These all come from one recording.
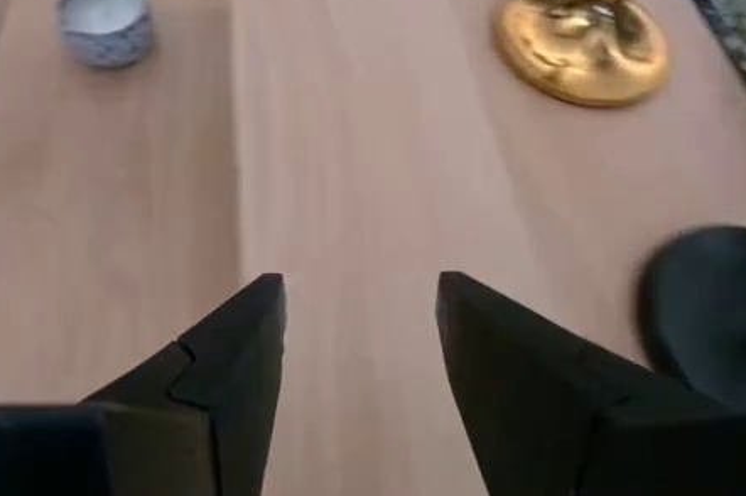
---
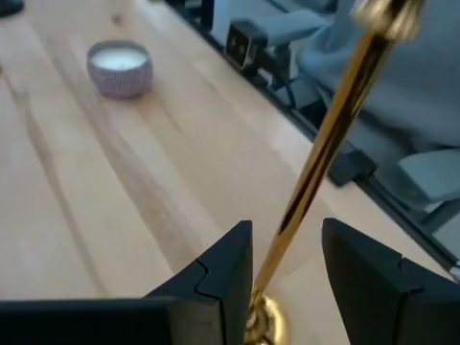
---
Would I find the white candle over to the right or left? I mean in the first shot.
Left
